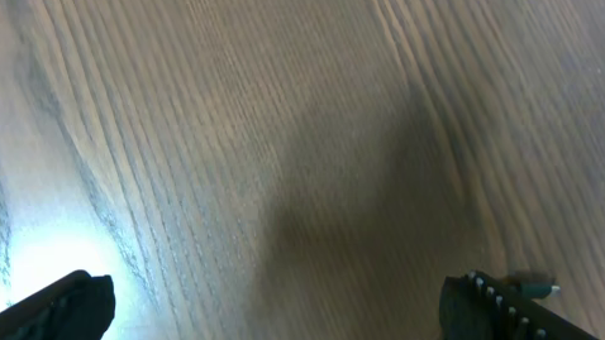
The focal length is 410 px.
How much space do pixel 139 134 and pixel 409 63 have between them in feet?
0.553

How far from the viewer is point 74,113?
217mm

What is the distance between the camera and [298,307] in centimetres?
22.8

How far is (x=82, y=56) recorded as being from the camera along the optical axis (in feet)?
0.724

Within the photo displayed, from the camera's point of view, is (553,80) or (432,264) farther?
(553,80)

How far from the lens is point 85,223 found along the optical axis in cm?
21.2

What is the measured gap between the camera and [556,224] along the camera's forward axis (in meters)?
0.266

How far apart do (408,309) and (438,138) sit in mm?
103

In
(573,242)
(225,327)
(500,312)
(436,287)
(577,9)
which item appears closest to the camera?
(500,312)

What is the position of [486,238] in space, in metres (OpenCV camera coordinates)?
(0.111, 0.041, 0.255)

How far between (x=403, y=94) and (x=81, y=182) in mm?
193

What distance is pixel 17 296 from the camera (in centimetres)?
20.1

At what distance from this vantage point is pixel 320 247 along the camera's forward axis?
0.235m

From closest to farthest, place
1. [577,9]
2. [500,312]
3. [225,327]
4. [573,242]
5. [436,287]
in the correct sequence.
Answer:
[500,312] < [225,327] < [436,287] < [573,242] < [577,9]

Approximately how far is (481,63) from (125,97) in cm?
22.2

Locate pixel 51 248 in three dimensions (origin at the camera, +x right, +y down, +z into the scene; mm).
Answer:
(-130, 41, 207)

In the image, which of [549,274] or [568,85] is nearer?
[549,274]

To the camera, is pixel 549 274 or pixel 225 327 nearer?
pixel 225 327

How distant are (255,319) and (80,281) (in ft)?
0.492

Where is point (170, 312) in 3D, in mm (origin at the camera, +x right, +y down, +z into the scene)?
(-70, 75, 215)

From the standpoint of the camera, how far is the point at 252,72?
239 mm

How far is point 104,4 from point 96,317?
7.78 inches

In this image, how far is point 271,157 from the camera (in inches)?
9.26
